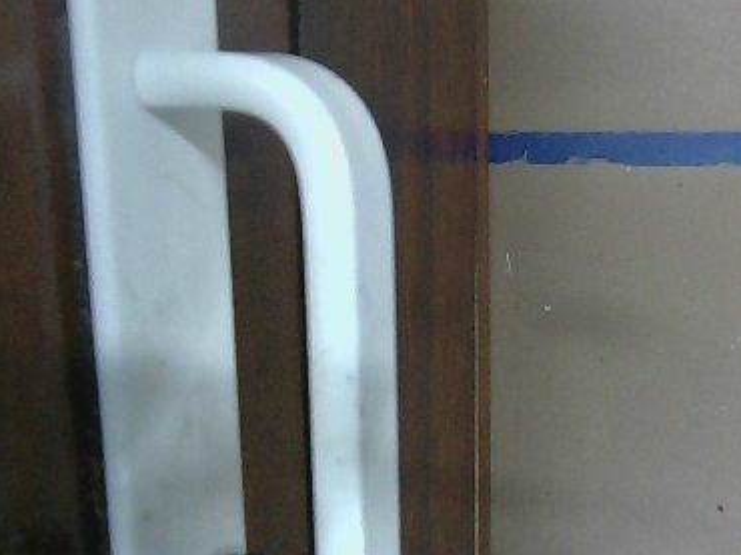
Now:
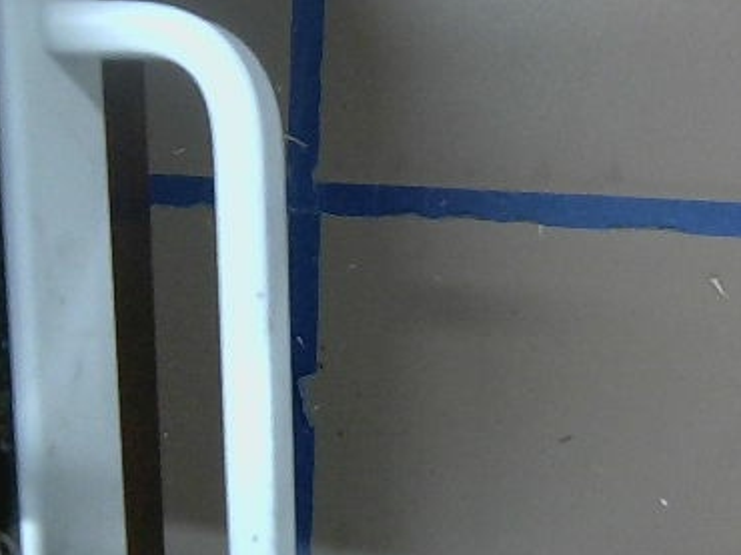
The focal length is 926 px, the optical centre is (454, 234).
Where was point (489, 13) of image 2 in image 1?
out of view
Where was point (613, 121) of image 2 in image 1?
out of view
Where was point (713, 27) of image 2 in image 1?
out of view
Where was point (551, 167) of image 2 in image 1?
out of view
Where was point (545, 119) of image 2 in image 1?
out of view
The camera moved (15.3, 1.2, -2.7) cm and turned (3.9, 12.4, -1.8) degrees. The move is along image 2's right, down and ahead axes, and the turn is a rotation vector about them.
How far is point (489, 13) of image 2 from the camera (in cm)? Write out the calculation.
Match in image 1: out of view, so can't triangulate
Estimated depth ≈ 26.6 cm
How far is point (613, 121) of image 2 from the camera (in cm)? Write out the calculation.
Match in image 1: out of view, so can't triangulate
Estimated depth ≈ 26.4 cm
